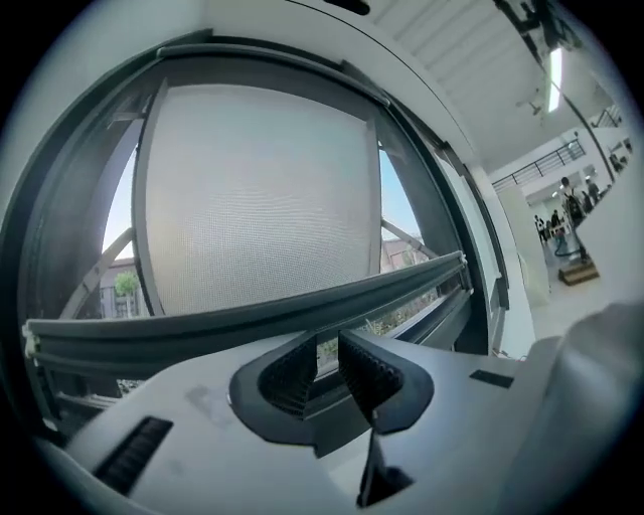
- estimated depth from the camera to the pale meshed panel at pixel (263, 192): 39.7 centimeters
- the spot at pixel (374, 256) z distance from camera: 61.2 centimeters
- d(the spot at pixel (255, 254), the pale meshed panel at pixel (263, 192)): 18.0 centimeters
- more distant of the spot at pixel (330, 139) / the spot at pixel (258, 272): the spot at pixel (330, 139)
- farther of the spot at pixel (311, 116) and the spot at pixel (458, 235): the spot at pixel (311, 116)
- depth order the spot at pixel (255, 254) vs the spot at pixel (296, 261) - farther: the spot at pixel (296, 261)
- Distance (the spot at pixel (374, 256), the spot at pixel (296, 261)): 32.8 centimeters
